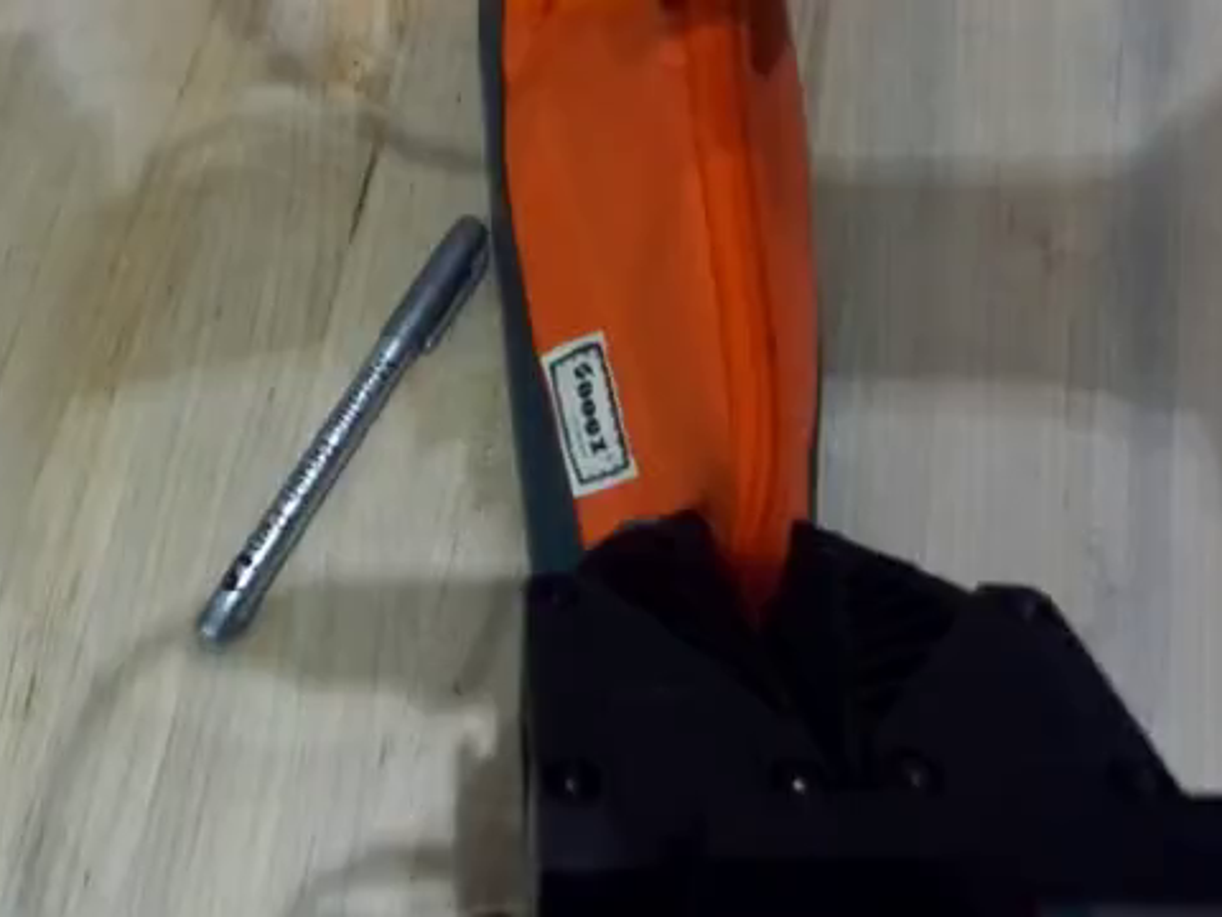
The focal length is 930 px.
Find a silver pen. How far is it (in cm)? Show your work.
Location: (334, 436)
Edges: (205, 643), (485, 223)
Apparent size = sqrt((485 - 205)^2 + (643 - 223)^2) = 505 px
True size ≈ 14.4 cm
Depth = focal length * true size / apparent size = 930 * 14.4 / 505 = 26.5 cm
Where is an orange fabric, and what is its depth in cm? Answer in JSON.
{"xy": [653, 304], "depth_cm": 20.3}
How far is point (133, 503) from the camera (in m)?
0.266
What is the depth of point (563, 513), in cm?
23.4
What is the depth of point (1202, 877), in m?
0.090
